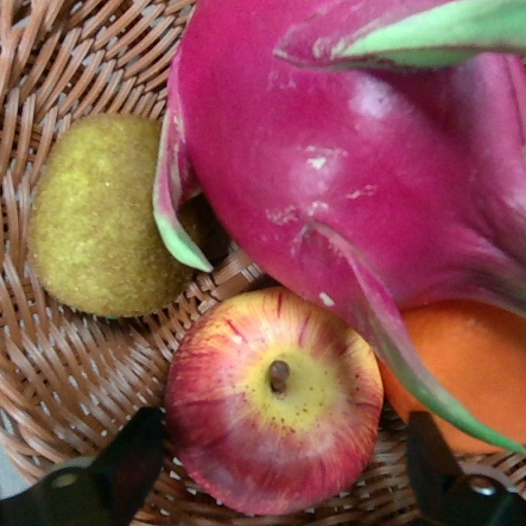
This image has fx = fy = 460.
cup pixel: can't see any cup
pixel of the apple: (274, 398)
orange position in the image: (489, 368)
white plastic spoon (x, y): not in the image
